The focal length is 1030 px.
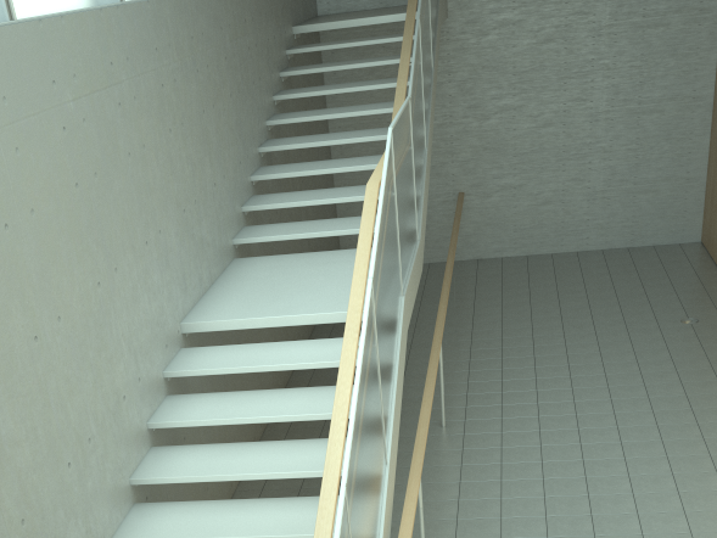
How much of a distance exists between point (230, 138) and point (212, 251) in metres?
1.28

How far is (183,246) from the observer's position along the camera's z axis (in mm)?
7746

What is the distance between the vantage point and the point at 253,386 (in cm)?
943

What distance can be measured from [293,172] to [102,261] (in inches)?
157

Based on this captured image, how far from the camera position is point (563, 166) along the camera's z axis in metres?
14.5

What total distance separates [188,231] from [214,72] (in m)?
1.71

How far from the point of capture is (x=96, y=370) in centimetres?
584

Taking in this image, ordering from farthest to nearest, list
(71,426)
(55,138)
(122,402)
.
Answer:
1. (122,402)
2. (55,138)
3. (71,426)

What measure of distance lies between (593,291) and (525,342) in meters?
1.89

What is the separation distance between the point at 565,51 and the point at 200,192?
23.6ft

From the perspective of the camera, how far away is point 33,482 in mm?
4853

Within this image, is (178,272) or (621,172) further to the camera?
(621,172)

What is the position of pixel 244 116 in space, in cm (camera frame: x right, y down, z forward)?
(-100, -123, 1000)

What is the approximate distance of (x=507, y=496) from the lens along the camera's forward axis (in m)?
7.88

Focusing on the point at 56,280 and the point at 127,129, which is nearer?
the point at 56,280

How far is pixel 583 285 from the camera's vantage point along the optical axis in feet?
43.2

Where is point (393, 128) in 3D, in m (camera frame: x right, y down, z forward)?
(0.22, -0.81, 7.20)

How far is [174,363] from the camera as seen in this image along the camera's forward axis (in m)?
7.11

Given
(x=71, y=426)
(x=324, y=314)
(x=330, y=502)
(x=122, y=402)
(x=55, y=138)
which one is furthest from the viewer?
(x=324, y=314)

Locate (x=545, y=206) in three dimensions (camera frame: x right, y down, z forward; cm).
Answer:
(242, -73, 1466)

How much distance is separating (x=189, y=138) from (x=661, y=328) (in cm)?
560

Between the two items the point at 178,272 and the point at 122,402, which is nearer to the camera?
the point at 122,402

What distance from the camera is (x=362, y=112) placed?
1077 centimetres
